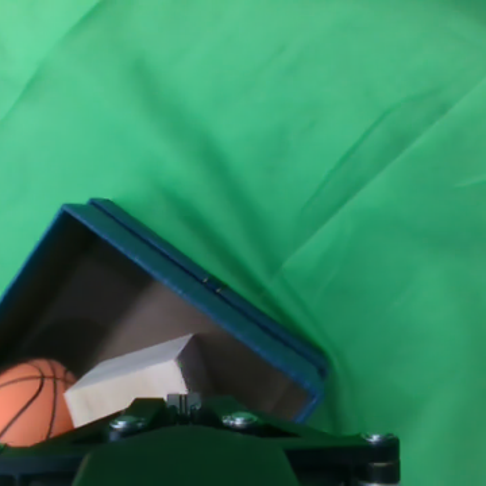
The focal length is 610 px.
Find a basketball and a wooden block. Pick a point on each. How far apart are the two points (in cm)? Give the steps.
Basketball: at (18, 416), depth ≈ 29.8 cm
Wooden block: at (155, 371), depth ≈ 28.5 cm
Offset across the image ≈ 7.2 cm
Depth offset = 29.8 - 28.5 = 1.3 cm
Total distance = √(offset across the image² + depth offset²) = √(7.2² + 1.3²) = 7.3 cm
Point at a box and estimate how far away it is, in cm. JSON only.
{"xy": [107, 296], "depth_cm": 35.0}
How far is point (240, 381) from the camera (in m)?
0.341
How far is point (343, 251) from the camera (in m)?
0.335
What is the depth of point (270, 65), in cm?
33.6
